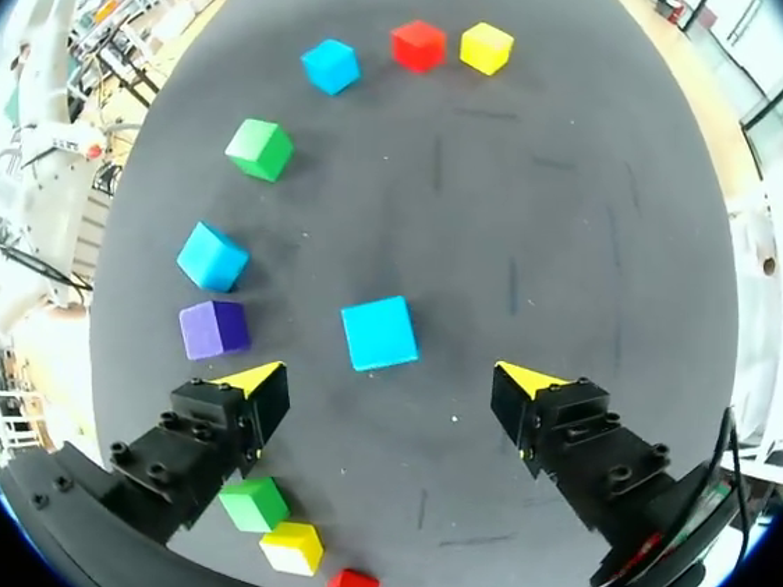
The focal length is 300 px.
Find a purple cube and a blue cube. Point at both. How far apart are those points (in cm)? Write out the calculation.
Purple cube: pixel (213, 325), depth ≈ 13.4 cm
Blue cube: pixel (378, 325), depth ≈ 13.3 cm
Gap in the image plane ≈ 9.1 cm
Depth gap = 13.4 - 13.3 = 0.1 cm
Straight-line distance = √(gap in the image plane² + depth gap²) = √(9.1² + 0.1²) = 9.1 cm
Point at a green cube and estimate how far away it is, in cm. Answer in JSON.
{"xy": [259, 148], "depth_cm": 15.5}
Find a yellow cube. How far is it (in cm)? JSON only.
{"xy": [485, 46], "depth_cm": 17.3}
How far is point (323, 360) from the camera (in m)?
0.16
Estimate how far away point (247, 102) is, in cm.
20.3
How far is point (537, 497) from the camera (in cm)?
13.2
